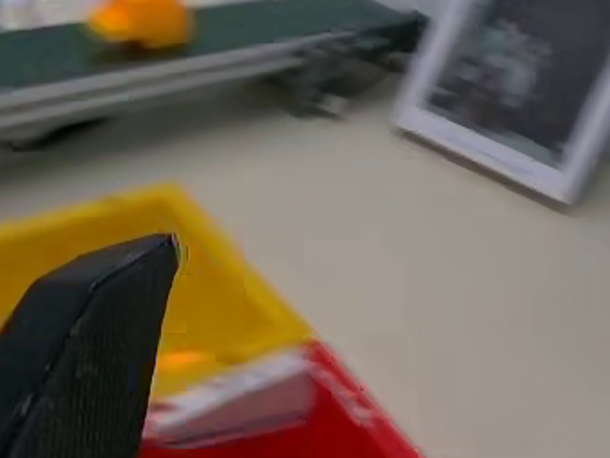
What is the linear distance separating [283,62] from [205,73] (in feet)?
0.253

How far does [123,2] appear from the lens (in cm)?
49.0

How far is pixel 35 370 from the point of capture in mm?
67

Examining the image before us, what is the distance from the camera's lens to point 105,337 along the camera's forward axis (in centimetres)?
7.9

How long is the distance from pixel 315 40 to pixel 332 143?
87 millimetres

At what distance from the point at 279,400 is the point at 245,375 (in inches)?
0.68

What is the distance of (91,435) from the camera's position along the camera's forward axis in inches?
2.95

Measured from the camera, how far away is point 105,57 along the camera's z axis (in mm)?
490

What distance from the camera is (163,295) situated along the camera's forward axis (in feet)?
0.329

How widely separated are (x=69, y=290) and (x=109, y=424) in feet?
0.050

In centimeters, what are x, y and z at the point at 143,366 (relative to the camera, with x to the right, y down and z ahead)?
(-2.0, 1.7, 9.1)

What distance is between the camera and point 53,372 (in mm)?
67

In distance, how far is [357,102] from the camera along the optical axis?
2.146 feet

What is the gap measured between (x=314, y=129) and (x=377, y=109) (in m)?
0.078

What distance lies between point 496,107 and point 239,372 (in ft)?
1.258

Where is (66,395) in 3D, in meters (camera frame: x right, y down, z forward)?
(-0.022, 0.016, 0.069)

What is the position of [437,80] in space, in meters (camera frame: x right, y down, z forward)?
(0.111, -0.124, 0.588)

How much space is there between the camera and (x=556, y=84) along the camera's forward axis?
0.538 meters
